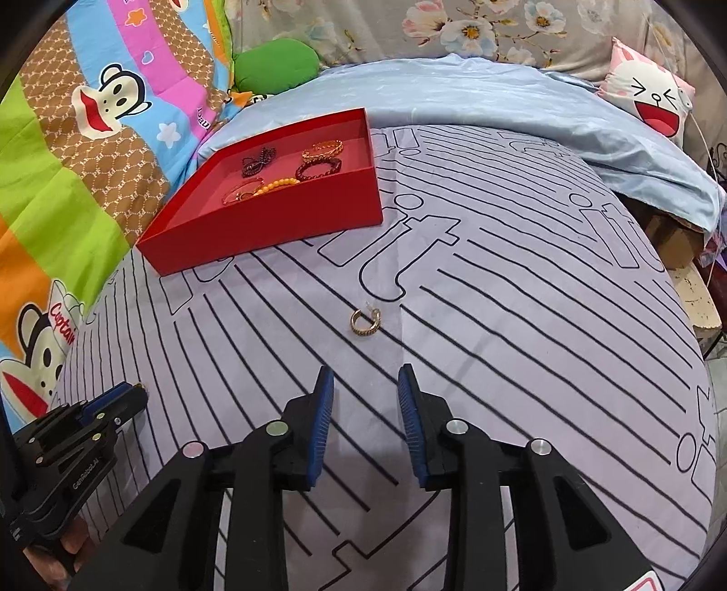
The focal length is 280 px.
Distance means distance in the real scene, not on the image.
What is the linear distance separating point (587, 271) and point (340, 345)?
7.00 inches

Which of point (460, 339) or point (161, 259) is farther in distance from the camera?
point (161, 259)

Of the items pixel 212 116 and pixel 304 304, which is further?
pixel 212 116

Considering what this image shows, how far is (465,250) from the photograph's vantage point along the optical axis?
18.5cm

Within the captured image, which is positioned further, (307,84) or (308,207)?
(307,84)

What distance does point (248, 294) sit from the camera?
0.656 feet

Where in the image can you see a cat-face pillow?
[654,102]

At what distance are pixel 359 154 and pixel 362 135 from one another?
0.070 metres

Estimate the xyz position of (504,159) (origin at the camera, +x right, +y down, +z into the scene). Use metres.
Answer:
(0.162, -0.170, 0.266)

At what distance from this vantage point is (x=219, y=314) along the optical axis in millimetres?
193

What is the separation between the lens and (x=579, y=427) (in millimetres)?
100

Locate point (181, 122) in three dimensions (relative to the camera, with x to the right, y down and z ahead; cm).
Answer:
(-38.3, -38.3, 40.0)

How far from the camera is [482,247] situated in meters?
0.184

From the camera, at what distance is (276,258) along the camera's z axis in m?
0.217

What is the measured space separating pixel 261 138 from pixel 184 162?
0.227 m

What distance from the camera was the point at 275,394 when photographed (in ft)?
0.486

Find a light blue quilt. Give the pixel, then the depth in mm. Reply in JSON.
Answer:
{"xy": [454, 91], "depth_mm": 401}

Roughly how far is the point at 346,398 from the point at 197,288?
0.172 m

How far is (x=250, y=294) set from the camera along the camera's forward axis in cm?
19.9
